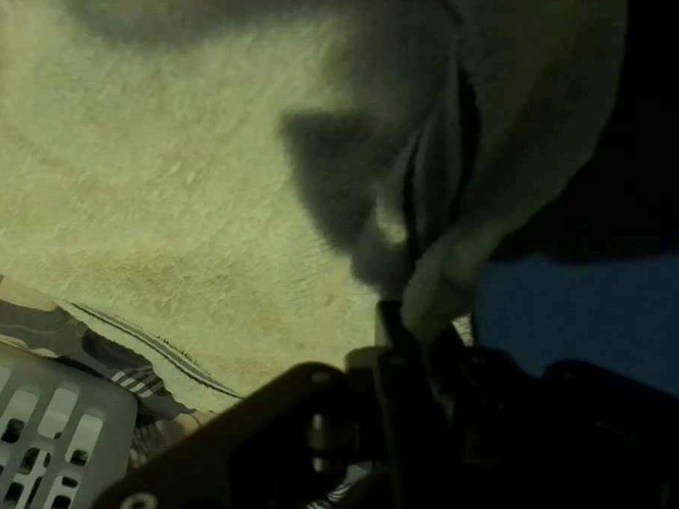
### Estimate the distance that separates pixel (19, 240) and the white cloth located at (168, 178).
Best guess: 0.089 m.

### What's the depth to the white cloth located at (168, 178)?
Close to 0.169 m.

### Distance of pixel (60, 96) from the lens?
0.147 m, roughly.

